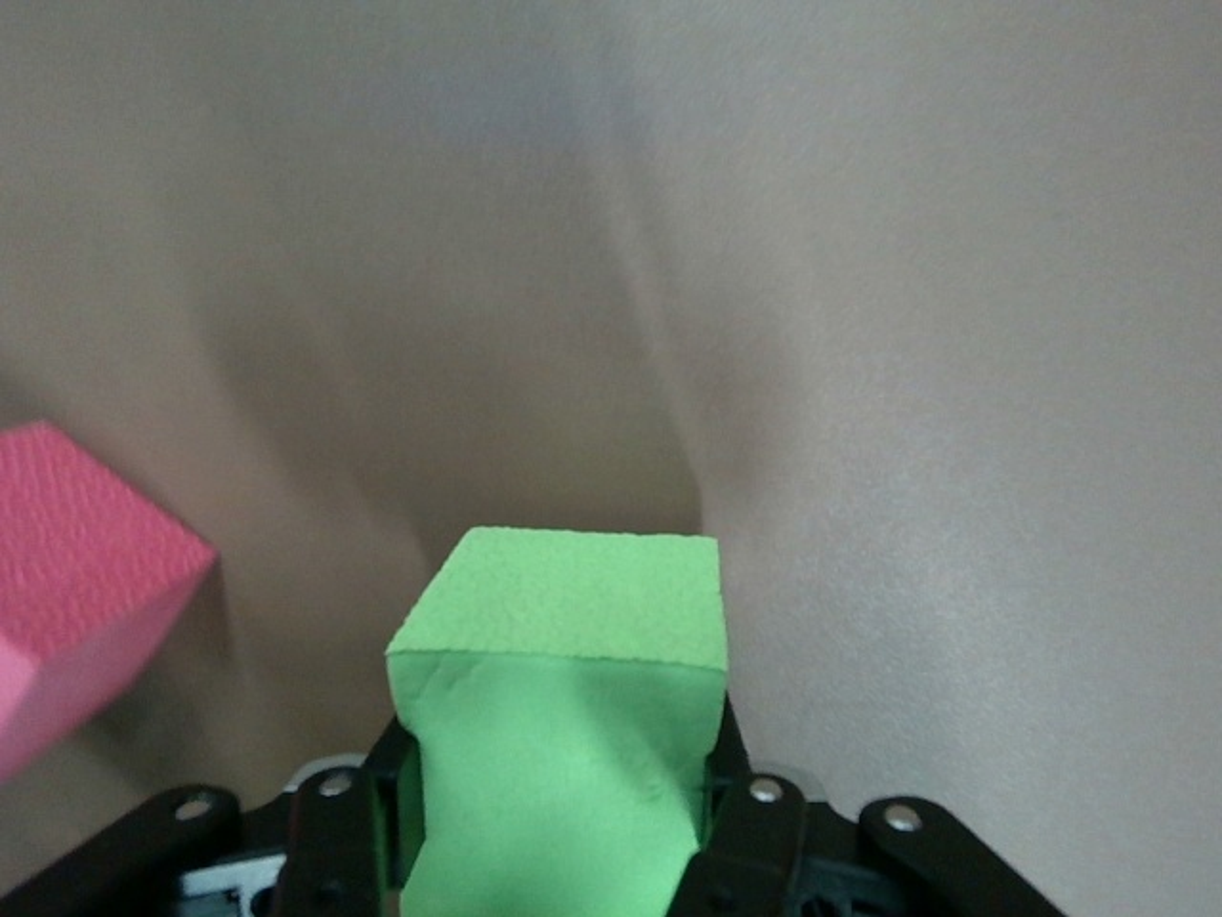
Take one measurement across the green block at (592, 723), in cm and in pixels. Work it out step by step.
Real span ≈ 5.6 cm
Edges: (403, 723), (718, 723)
Span in pixels = 718 − 403 = 315 px
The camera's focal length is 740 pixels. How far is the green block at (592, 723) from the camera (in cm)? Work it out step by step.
Depth = focal length × real span ÷ span in pixels = 740 × 5.6 ÷ 315 = 13.2 cm
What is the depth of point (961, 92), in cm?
15.6
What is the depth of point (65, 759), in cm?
23.9
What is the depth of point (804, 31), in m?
0.156
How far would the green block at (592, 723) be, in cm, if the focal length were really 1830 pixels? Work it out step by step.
Depth = focal length × real span ÷ span in pixels = 1830 × 5.6 ÷ 315 = 32.5 cm
